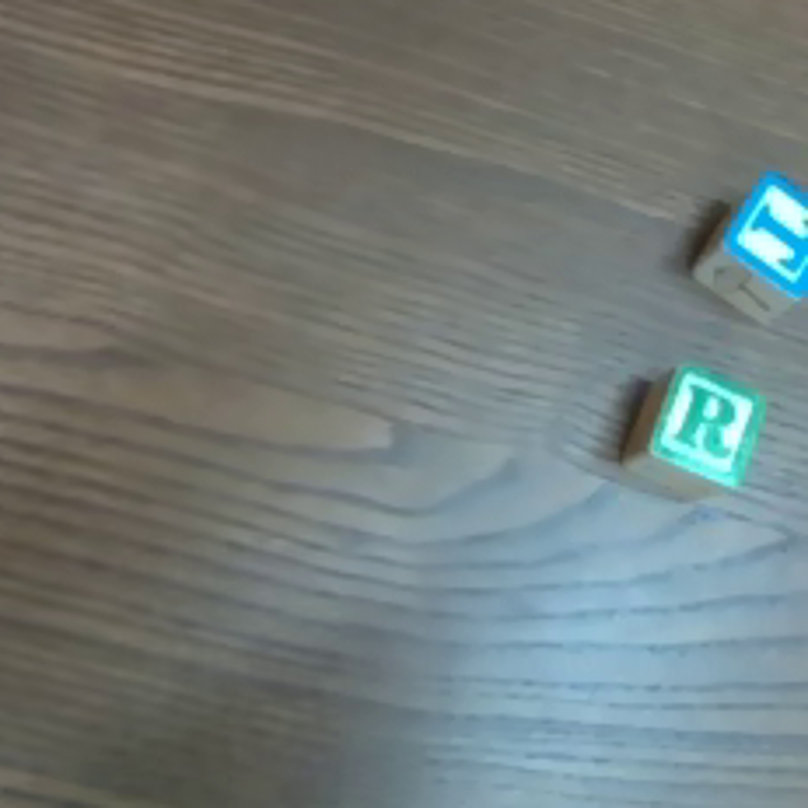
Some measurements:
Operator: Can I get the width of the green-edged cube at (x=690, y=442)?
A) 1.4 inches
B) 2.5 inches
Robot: A)
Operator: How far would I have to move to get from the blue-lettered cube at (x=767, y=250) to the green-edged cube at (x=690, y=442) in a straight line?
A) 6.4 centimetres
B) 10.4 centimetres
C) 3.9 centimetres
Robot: A)
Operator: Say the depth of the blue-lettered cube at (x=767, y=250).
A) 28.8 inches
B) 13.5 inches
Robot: B)
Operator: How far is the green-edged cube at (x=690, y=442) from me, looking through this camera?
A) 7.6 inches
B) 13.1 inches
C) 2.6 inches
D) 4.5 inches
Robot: B)
